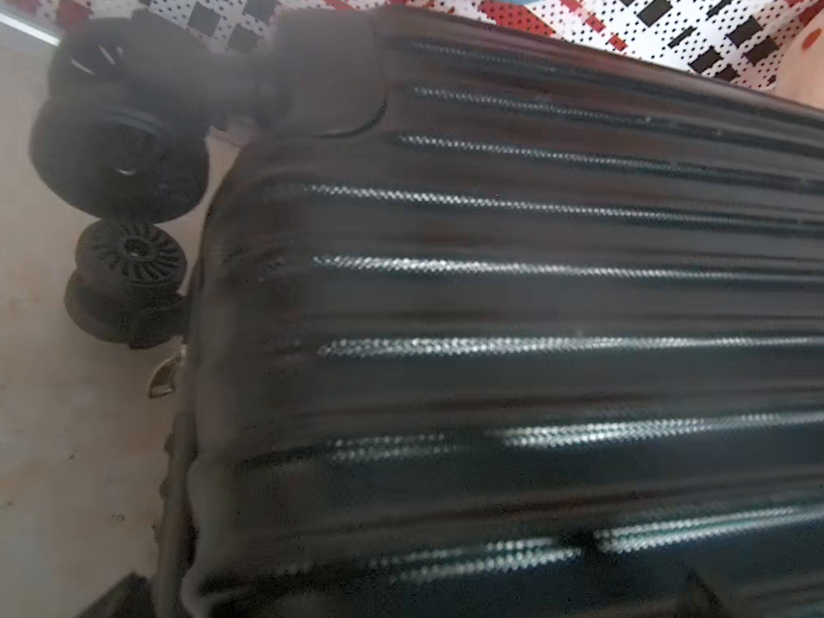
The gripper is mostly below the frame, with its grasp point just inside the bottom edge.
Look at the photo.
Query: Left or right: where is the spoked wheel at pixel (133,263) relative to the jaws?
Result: left
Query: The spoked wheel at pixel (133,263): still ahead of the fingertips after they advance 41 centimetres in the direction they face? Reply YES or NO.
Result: NO
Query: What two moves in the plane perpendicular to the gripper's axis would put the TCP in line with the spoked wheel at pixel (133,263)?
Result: left by 14.0 centimetres and down by 2.2 centimetres
